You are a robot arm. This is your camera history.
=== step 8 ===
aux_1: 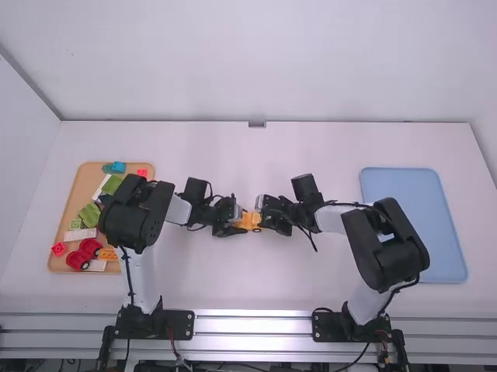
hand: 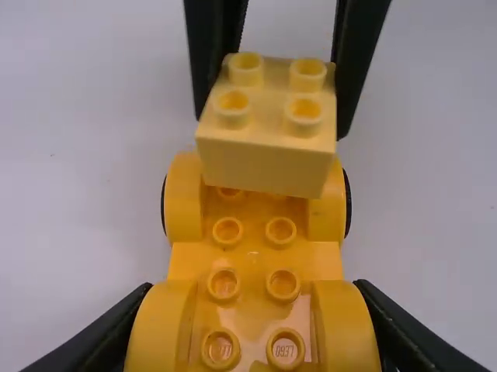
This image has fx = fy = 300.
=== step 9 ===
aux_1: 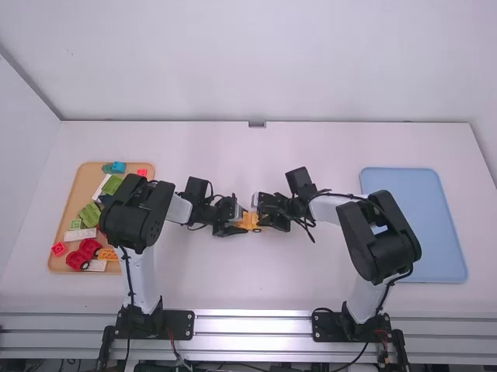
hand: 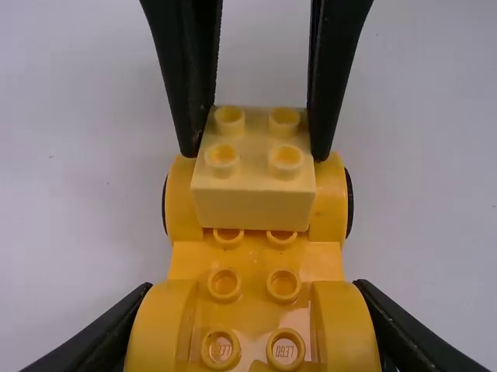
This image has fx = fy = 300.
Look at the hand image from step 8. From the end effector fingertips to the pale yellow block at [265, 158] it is 47 millimetres.
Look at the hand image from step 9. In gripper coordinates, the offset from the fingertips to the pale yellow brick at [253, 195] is 1 millimetre to the left, 37 millimetres up and 1 millimetre back.
